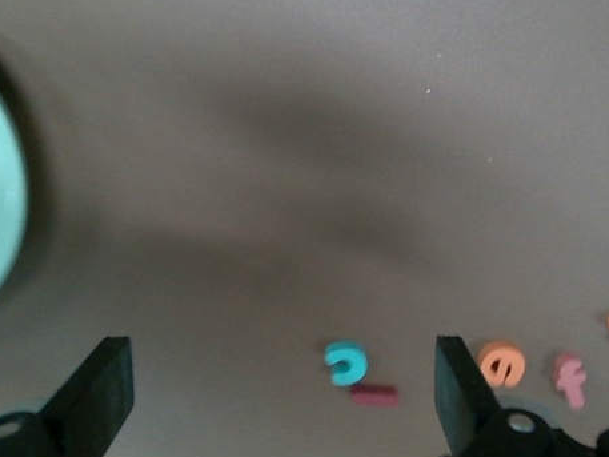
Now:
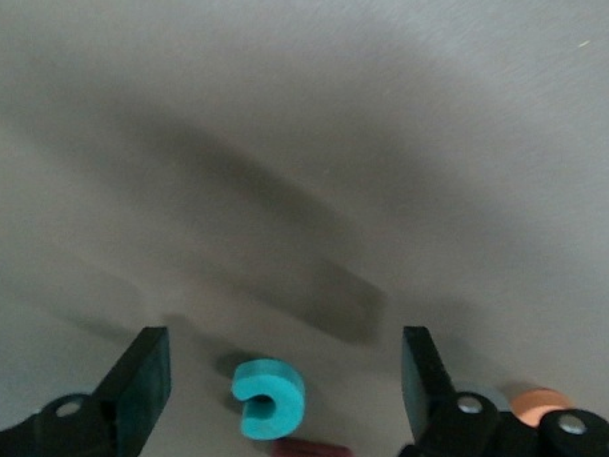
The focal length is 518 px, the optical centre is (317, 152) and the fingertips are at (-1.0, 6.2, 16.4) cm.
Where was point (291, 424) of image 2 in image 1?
[360, 374]
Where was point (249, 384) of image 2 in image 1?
[334, 355]
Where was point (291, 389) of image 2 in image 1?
[359, 355]
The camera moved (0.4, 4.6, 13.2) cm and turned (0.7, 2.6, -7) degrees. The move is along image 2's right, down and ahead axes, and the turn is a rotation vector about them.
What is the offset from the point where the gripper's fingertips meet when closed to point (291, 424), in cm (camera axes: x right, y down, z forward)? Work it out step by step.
Same point in image 1: (360, 374)
Lens distortion: small
With the camera's turn undone = (360, 374) rotated by (-0.7, -2.6, 7) degrees = (309, 383)
Shift in y = 383 - 424 = -41 px
Pixels from centre = 383 - 152 = 231 px
Depth = (focal length * move down - pixels from centre * move ahead) / shift = (518 * 4.6 - 231 * 13.2) / (-41) = (2382.8 - 3049.2) / (-41) = -666.4 / (-41) = 16.3 cm
Right of the camera = (x - centre x) * depth / focal length = (291 - 317) * 16.3 / 518 = -0.8 cm
Down from the camera = (y - centre y) * depth / focal length = (424 - 152) * 16.3 / 518 = 8.6 cm
From the fingertips = (right, down, depth) - fingertips = (-0.8, 8.6, 16.3) - (-1.0, 6.2, 16.4) = (0.2, 2.4, -0.1) cm
Would closing now pinch that exact spot? no
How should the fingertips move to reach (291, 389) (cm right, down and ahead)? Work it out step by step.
Same point in image 1: (359, 355)
Lens distortion: small
With the camera's turn undone = (359, 355) rotated by (-0.7, -2.6, 7) degrees = (310, 364)
Shift in y = 364 - 389 = -25 px
Pixels from centre = 364 - 152 = 212 px
Depth = (focal length * move down - pixels from centre * move ahead) / shift = (518 * 4.6 - 212 * 13.2) / (-25) = (2382.8 - 2798.4) / (-25) = -415.6 / (-25) = 16.6 cm
Right of the camera = (x - centre x) * depth / focal length = (291 - 317) * 16.6 / 518 = -0.8 cm
Down from the camera = (y - centre y) * depth / focal length = (389 - 152) * 16.6 / 518 = 7.6 cm
From the fingertips = (right, down, depth) - fingertips = (-0.8, 7.6, 16.6) - (-1.0, 6.2, 16.4) = (0.2, 1.4, 0.2) cm
Would closing now pinch that exact spot? maybe
